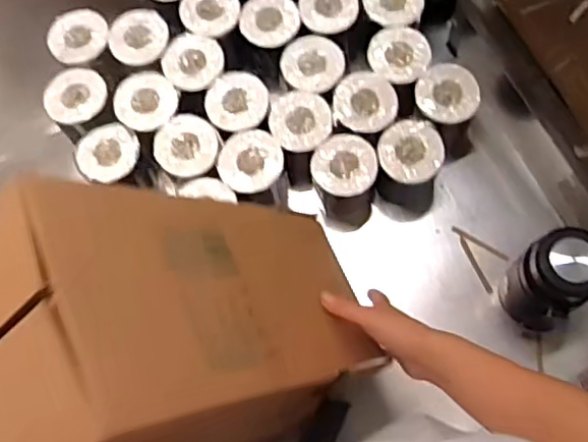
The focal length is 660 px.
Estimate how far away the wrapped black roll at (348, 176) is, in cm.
102.8
